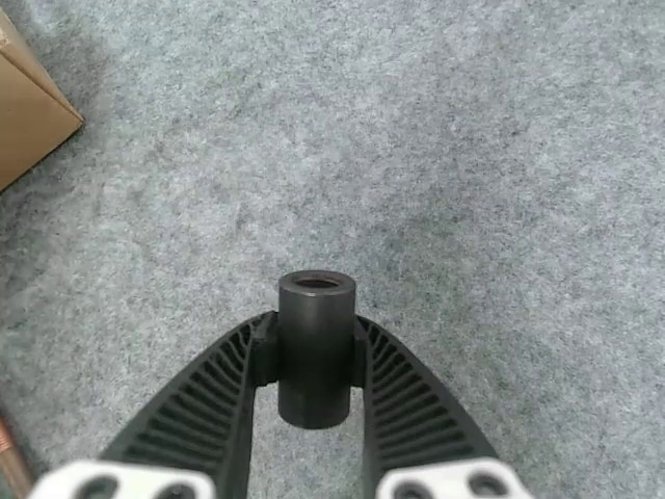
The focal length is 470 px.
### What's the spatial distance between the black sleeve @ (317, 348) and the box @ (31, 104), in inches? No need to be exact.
That's roughly 9 inches.

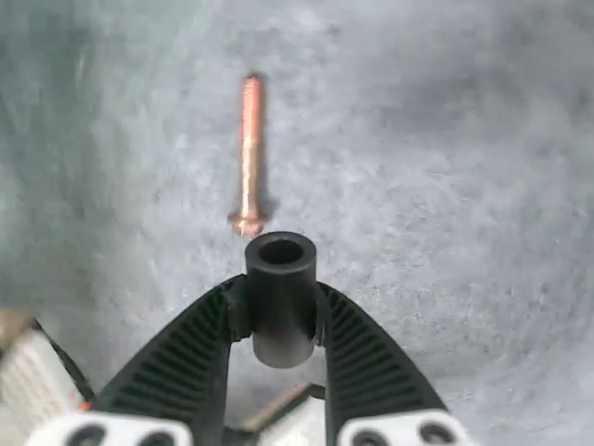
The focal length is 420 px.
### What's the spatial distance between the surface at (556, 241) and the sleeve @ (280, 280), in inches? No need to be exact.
That's roughly 7 inches.

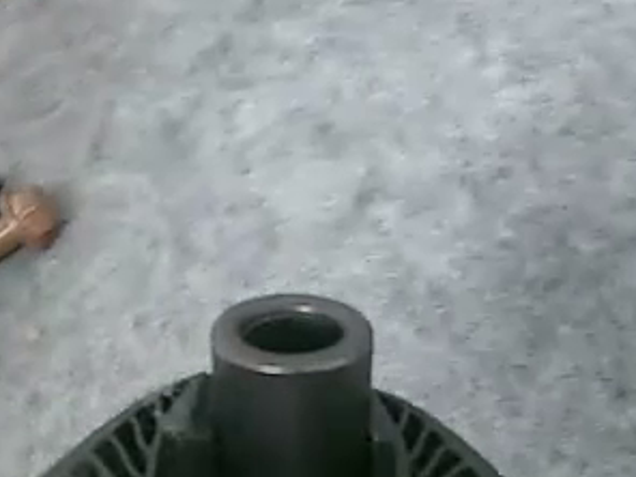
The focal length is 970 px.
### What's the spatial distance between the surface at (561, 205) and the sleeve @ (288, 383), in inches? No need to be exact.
That's roughly 6 inches.

